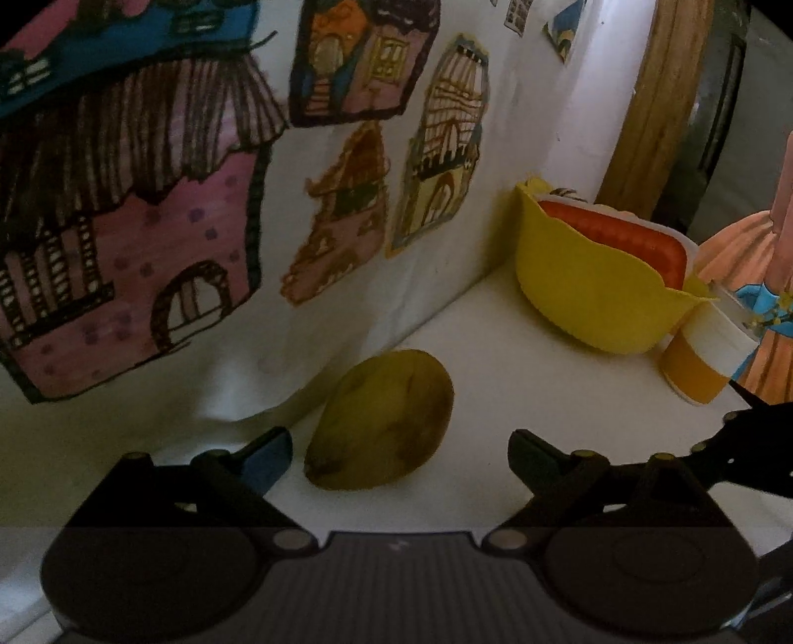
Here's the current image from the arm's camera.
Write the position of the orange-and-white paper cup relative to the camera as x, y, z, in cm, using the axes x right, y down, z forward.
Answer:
(27.6, 0.8, 25.0)
